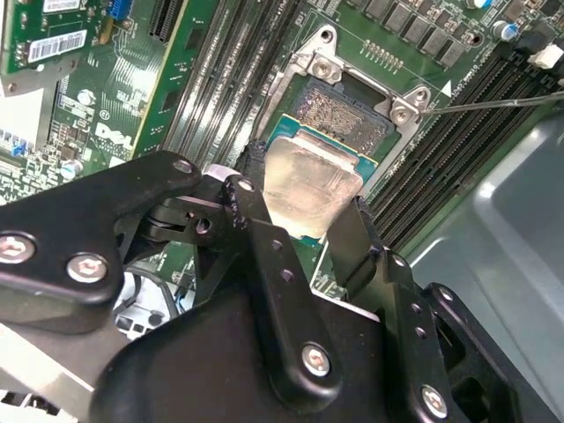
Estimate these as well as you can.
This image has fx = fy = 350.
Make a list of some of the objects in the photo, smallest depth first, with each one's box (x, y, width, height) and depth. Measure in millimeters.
1. green expansion card: [0, 0, 564, 249]; 170 mm
2. blue connector: [10, 137, 17, 20]; 186 mm
3. black memory slot: [371, 47, 186, 203]; 194 mm

